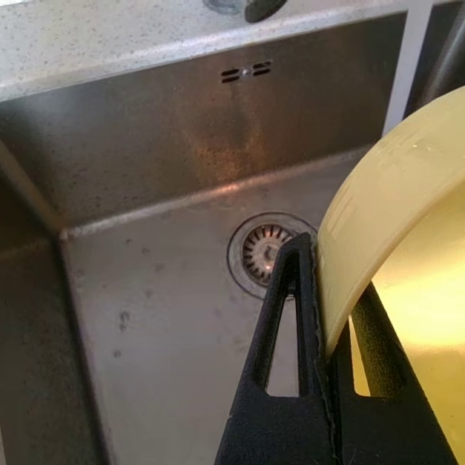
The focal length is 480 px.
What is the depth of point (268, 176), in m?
0.598
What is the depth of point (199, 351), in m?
0.519
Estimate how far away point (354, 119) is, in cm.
56.7
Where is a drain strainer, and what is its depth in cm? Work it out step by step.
Position in the image: (260, 236)
Edges: (236, 281), (289, 214)
Size in pixels = √((289 − 236)² + (281 − 214)²) = 85 px
Physical size ≈ 10.6 cm
Distance = focal length × physical size ÷ size in pixels = 480 × 10.6 ÷ 85 = 59.9 cm
